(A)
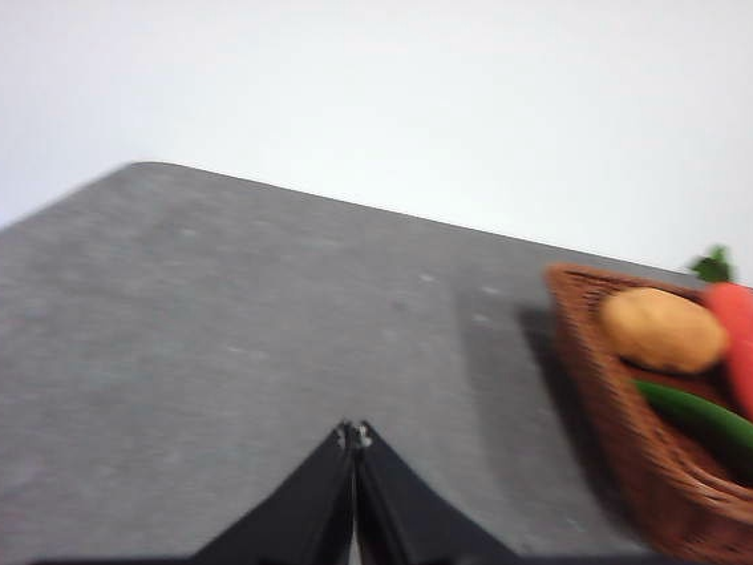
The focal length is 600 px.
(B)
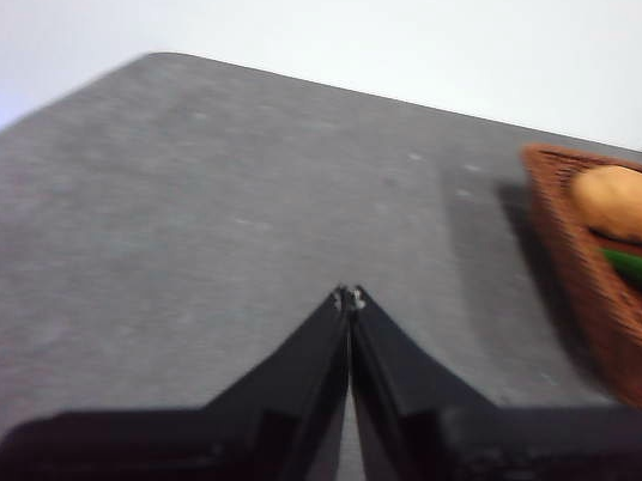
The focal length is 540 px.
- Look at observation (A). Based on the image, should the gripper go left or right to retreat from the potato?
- Left
